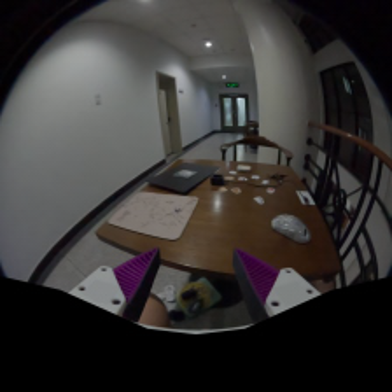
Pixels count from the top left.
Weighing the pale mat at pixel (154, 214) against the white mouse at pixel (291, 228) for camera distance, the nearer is the white mouse.
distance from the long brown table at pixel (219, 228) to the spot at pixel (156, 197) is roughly 29 cm
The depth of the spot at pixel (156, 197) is 58 cm.
